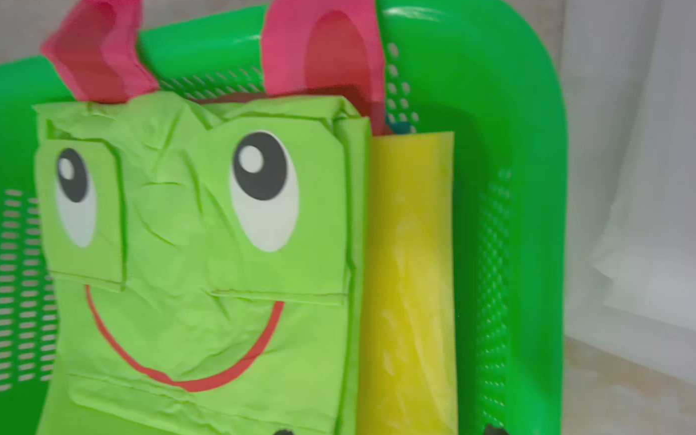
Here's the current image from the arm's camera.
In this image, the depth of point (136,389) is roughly 20.1 cm.
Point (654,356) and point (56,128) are 35.5 cm apart.
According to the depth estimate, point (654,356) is 15.7 cm from the camera.
